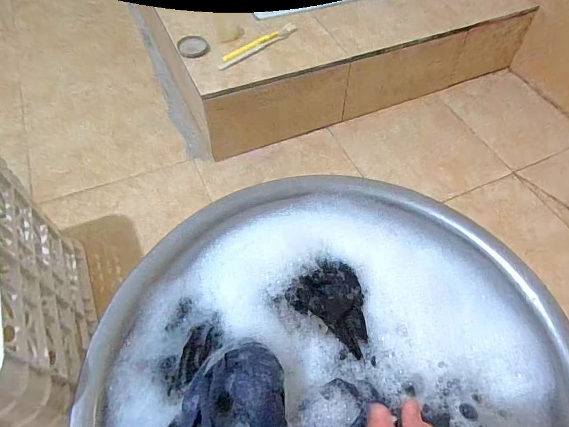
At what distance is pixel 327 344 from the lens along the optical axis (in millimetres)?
496

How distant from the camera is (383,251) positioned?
1.798 feet

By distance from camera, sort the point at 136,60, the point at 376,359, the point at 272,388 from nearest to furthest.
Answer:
the point at 272,388 < the point at 376,359 < the point at 136,60

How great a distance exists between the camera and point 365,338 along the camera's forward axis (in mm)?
497

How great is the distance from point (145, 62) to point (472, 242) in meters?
0.912

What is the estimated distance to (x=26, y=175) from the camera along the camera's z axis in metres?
0.773

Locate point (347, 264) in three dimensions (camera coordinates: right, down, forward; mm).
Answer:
(88, 70, 541)

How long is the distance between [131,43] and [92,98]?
0.241 metres

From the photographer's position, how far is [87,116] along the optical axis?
0.907 m

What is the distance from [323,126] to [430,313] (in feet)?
1.672

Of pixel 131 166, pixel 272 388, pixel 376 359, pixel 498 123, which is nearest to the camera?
pixel 272 388

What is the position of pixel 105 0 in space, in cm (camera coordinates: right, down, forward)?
(-53.1, -63.4, 121.1)

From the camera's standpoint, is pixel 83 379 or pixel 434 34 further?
pixel 434 34

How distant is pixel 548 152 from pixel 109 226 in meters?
0.921

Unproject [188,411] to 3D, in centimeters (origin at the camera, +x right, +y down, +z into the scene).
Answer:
(-9.9, 20.5, 41.5)

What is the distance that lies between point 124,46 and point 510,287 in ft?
3.541

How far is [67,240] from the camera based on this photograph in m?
0.650

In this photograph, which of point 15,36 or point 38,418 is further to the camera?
point 15,36

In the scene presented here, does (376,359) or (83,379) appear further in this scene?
(376,359)

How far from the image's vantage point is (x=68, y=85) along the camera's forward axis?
97.8 centimetres

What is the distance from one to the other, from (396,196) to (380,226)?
2.17 inches

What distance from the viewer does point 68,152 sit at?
2.720 feet

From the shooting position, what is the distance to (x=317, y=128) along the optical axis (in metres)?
0.885
